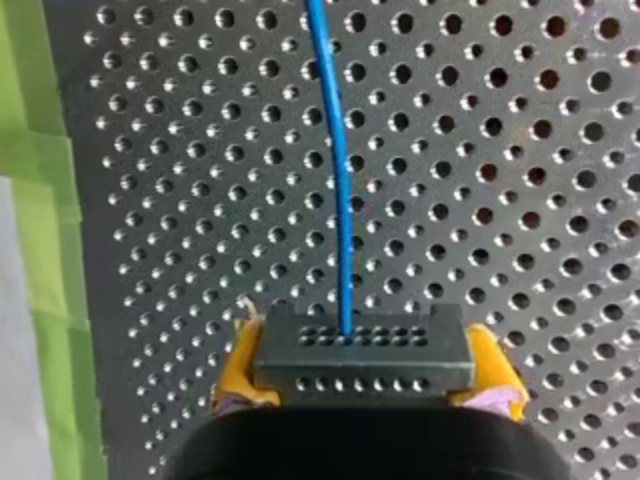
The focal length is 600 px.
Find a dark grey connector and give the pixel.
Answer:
(365, 351)

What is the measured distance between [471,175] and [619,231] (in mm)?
68

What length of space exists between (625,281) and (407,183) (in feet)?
0.349

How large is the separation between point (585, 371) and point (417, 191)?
0.390ft

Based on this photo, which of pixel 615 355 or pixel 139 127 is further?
pixel 139 127

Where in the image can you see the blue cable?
(339, 181)

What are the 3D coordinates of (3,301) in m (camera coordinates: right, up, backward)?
(-0.194, -0.038, -0.381)

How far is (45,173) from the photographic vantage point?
0.334 m

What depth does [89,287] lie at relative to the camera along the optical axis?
35.4 centimetres

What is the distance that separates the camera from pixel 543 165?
25.5cm

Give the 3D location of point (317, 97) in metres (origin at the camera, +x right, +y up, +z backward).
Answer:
(-0.001, 0.065, -0.274)

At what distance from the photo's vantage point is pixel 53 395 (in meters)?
0.395

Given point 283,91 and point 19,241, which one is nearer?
point 283,91

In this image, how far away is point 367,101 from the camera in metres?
0.269

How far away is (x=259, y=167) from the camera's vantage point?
295 millimetres

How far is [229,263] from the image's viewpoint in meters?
0.320

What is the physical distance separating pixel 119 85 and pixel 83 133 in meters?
0.035

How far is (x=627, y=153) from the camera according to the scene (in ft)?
0.799

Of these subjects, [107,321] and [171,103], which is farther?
[107,321]
